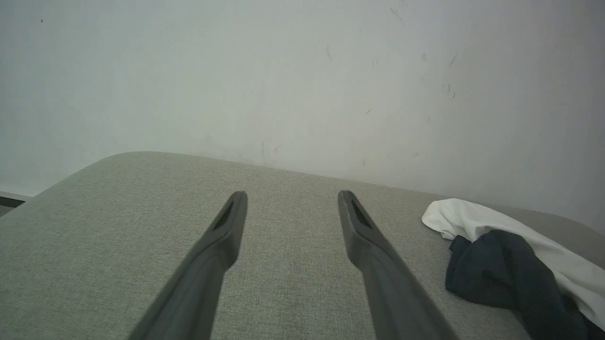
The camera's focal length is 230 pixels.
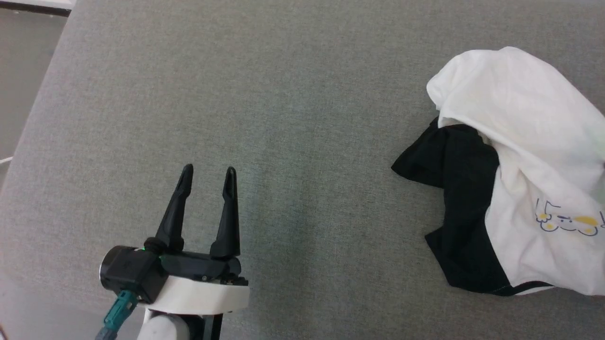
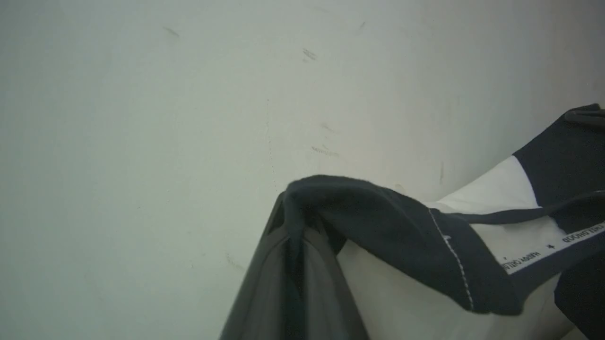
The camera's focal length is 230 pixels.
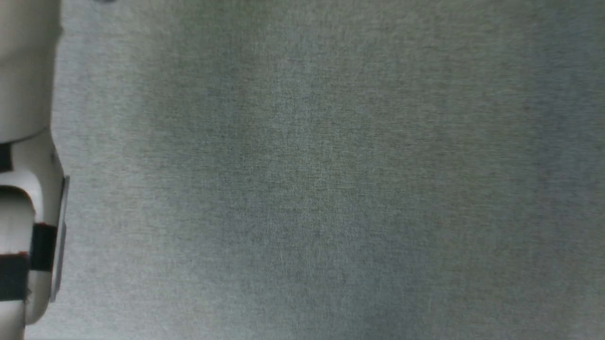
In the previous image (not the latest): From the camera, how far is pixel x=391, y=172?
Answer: Close to 24.1 centimeters.
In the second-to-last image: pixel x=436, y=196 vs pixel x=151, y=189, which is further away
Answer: Pixel x=436, y=196 is the more distant one.
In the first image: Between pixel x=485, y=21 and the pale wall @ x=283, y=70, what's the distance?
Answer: That's roughly 42.1 centimeters.
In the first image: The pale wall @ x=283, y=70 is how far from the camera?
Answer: Somewhere near 50.5 centimeters.
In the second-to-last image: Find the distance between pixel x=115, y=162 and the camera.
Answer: That's 18.7 centimeters.
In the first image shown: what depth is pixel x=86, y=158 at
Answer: Roughly 61.3 centimeters.
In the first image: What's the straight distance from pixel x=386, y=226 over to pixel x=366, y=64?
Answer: Looks like 34.5 centimeters.
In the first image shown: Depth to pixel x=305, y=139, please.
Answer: Pixel x=305, y=139 sits about 57.4 centimeters away.
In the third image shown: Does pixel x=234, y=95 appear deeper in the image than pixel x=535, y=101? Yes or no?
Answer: No.
